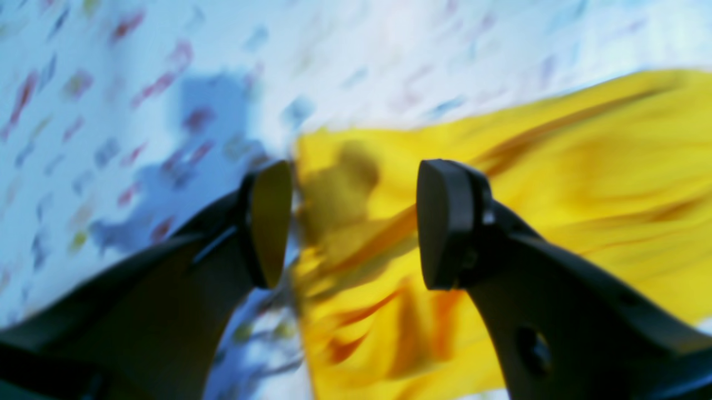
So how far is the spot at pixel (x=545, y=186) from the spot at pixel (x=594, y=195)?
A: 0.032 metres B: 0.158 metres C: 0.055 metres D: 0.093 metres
A

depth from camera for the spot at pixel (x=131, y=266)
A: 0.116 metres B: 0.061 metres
B

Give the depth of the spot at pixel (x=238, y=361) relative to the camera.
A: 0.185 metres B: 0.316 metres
A

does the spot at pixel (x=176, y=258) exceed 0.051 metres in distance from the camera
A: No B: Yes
B

